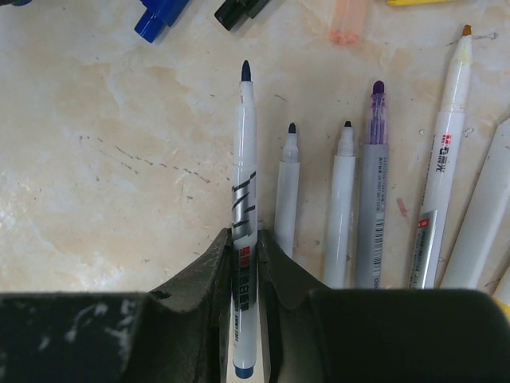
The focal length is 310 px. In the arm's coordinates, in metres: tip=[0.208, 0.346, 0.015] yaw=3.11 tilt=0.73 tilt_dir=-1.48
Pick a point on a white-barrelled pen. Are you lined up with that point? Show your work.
White-barrelled pen: pixel (289, 163)
Spot straight below the gripper: (247, 236)
Error right in the image ~ 0.019 m
Error up in the image ~ 0.036 m
Image right, in the arm's axes = (cos(yaw), sin(yaw)) = (cos(3.11), sin(3.11)) = (-1.000, 0.032)
Image up, in the arm's axes = (-sin(yaw), cos(yaw)) = (-0.032, -1.000)
Move = error right * image right + error up * image up = 0.019 * (-1.000, 0.032) + 0.036 * (-0.032, -1.000) = (-0.020, -0.035) m
Target = tip + move = (0.208, 0.346) + (-0.020, -0.035) = (0.188, 0.311) m
Length of the move = sqrt((-0.020)**2 + (-0.035)**2) = 0.040 m
Lined up (within 0.02 m)? 0.040 >= 0.02, so no
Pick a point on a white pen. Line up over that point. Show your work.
White pen: pixel (449, 127)
Spot straight below the gripper: (247, 236)
Error right in the image ~ 0.082 m
Error up in the image ~ 0.052 m
Image right, in the arm's axes = (cos(yaw), sin(yaw)) = (cos(3.11), sin(3.11)) = (-1.000, 0.032)
Image up, in the arm's axes = (-sin(yaw), cos(yaw)) = (-0.032, -1.000)
Move = error right * image right + error up * image up = 0.082 * (-1.000, 0.032) + 0.052 * (-0.032, -1.000) = (-0.084, -0.049) m
Target = tip + move = (0.208, 0.346) + (-0.084, -0.049) = (0.124, 0.297) m
Length of the move = sqrt((-0.084)**2 + (-0.049)**2) = 0.097 m
Lined up to begin with (within 0.02 m)? 0.097 >= 0.02, so no
